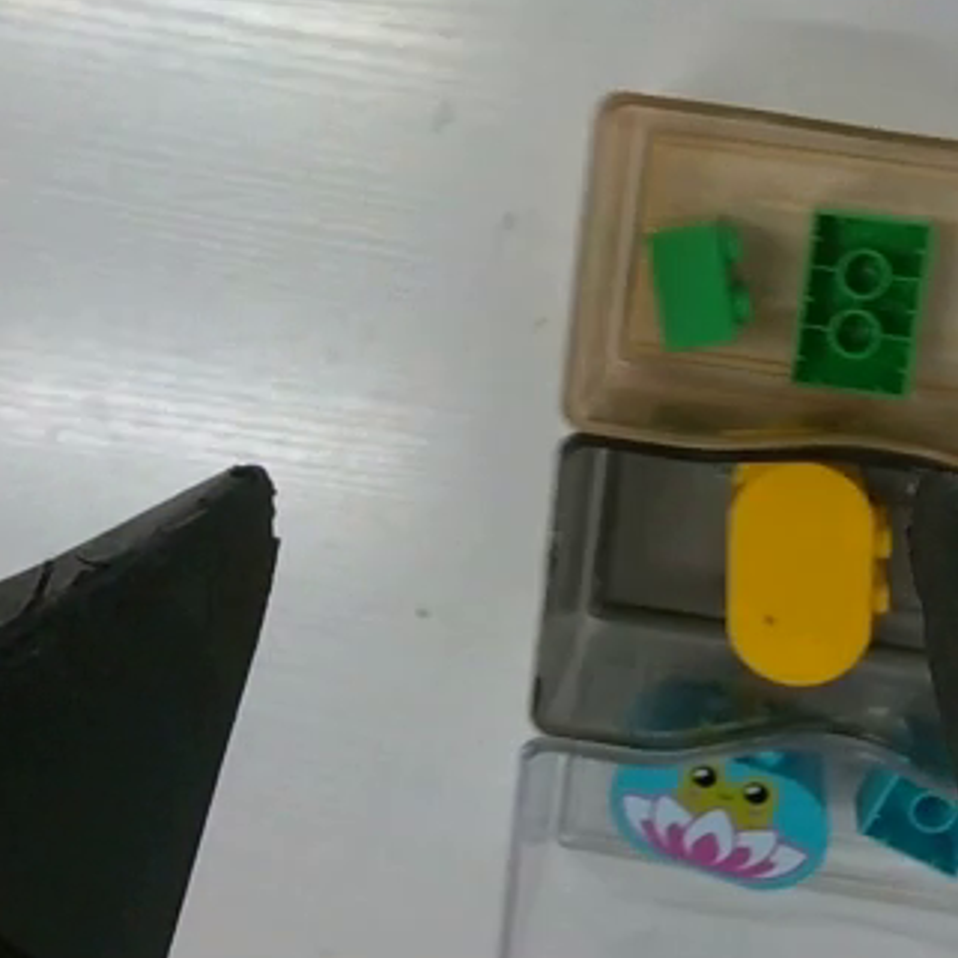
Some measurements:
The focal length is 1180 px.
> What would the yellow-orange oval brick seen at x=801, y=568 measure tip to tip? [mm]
62 millimeters
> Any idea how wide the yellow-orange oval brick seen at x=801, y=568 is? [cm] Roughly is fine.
4 centimeters
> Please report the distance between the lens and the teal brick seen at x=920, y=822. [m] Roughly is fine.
0.33 meters
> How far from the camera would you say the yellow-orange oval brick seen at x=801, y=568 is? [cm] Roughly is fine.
31 centimeters
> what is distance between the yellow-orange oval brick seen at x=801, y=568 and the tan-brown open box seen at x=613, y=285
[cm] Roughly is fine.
9 centimeters
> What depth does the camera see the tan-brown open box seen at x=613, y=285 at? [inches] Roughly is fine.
13 inches
